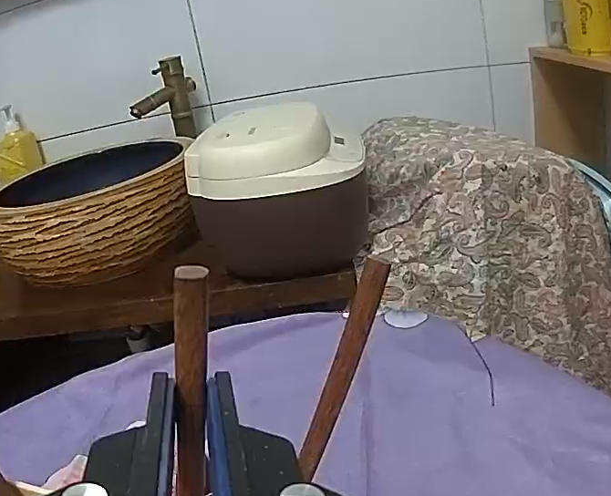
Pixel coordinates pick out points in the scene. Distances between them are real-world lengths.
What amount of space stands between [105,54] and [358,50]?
511 millimetres

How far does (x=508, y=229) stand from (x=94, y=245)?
56.7 cm

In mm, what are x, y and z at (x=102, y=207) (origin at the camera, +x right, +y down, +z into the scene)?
(-273, -56, 722)

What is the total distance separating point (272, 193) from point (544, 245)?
386 mm

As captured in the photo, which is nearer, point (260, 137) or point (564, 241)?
point (260, 137)

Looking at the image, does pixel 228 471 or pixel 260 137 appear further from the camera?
pixel 260 137

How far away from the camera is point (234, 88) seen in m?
1.085

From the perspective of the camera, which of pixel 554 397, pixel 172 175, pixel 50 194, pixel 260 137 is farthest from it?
pixel 50 194

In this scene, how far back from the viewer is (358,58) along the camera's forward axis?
1080 millimetres

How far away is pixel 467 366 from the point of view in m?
0.479

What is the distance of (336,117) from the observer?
1.122m

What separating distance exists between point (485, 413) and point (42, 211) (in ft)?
1.982

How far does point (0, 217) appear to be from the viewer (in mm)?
720

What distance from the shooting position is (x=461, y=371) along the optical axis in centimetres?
47.5

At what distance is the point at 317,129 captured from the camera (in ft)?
2.307

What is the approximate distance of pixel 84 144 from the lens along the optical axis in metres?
1.098

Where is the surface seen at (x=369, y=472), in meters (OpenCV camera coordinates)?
(0.053, 0.164, 0.391)

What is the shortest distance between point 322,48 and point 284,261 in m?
0.547

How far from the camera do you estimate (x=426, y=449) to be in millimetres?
403

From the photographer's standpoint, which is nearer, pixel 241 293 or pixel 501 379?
pixel 501 379

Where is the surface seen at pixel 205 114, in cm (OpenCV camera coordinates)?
(-19.6, -27.1, 109.8)

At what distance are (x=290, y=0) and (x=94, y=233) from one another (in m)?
0.613

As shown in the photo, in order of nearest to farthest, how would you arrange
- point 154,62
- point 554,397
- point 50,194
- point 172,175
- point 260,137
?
1. point 554,397
2. point 260,137
3. point 172,175
4. point 50,194
5. point 154,62
